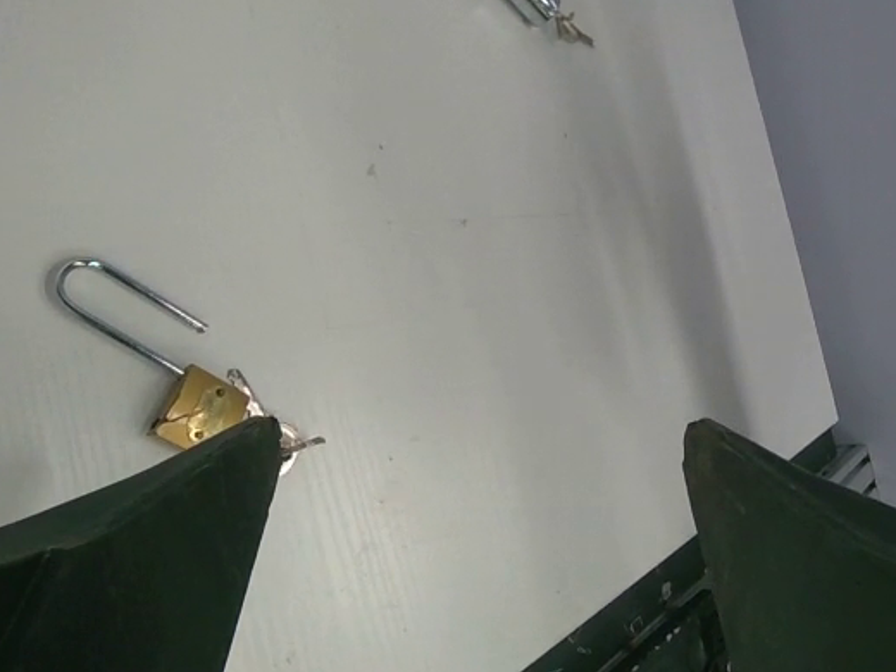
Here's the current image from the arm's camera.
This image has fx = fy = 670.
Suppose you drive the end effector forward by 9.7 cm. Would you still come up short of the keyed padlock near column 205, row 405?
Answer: No
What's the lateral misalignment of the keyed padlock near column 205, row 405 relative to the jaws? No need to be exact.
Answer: Left: 4 in
